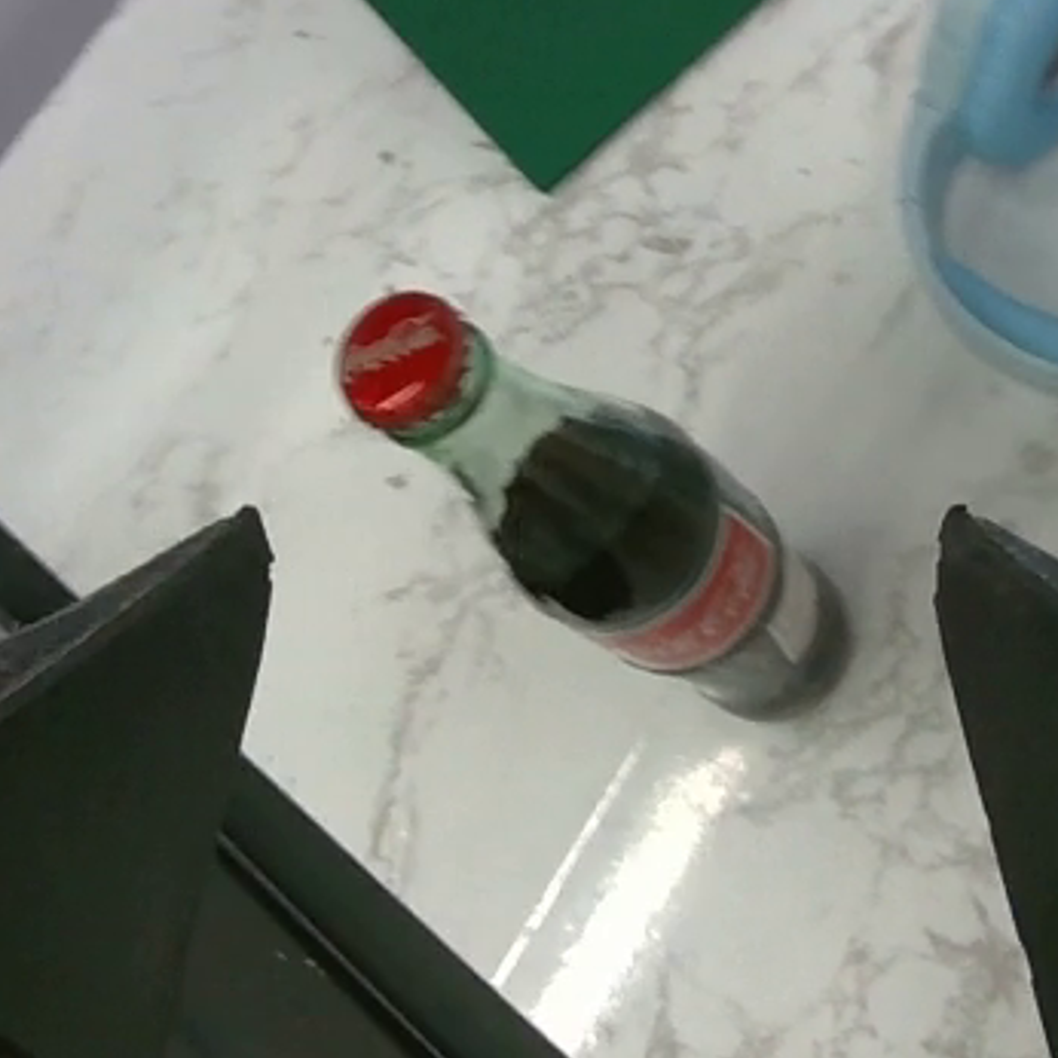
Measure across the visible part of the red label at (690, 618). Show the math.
True size ~ 4.8 cm
Edges: (645, 666), (765, 540)
Size in pixels = sqrt((765 - 645)**2 + (666 - 540)**2) = 174 px
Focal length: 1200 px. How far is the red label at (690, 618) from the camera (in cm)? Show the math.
Distance = focal length * true size / size in pixels = 1200 * 4.8 / 174 = 33.1 cm
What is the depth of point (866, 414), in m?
0.49
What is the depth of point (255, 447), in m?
0.60
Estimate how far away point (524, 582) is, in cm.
29.6
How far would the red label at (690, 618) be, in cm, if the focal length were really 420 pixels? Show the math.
Distance = focal length * true size / size in pixels = 420 * 4.8 / 174 = 11.6 cm
